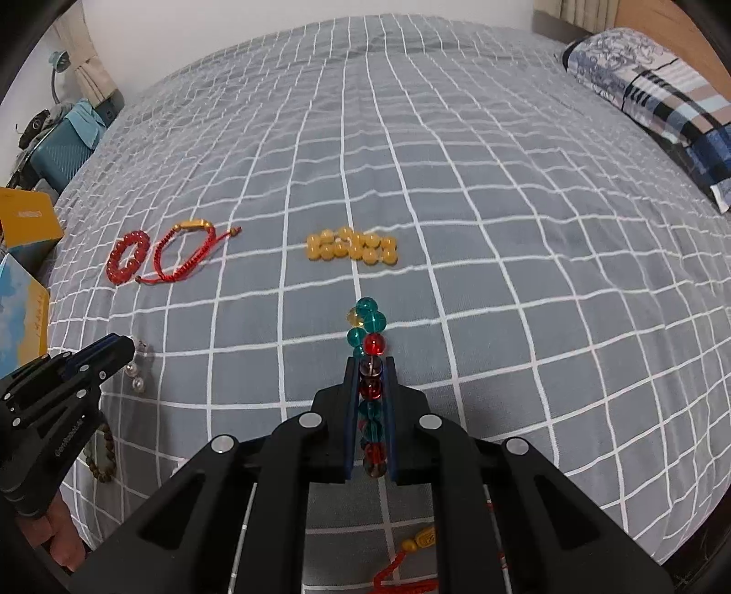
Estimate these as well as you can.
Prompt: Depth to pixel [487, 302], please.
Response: Measured from the camera, pixel [487, 302] is 16 cm away.

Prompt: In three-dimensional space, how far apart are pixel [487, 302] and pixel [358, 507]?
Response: Pixel [487, 302] and pixel [358, 507] are 14 cm apart.

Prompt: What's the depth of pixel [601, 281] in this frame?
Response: Pixel [601, 281] has a depth from the camera of 16 cm.

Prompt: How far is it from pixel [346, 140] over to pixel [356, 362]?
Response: The Euclidean distance from pixel [346, 140] to pixel [356, 362] measures 24 cm.

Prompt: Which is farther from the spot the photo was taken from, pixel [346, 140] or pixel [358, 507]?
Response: Of pixel [346, 140] and pixel [358, 507], the one farther from the camera is pixel [346, 140].

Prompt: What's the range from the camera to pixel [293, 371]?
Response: The image puts pixel [293, 371] at a depth of 15 cm.

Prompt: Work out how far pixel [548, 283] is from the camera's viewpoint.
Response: The depth of pixel [548, 283] is 16 cm.

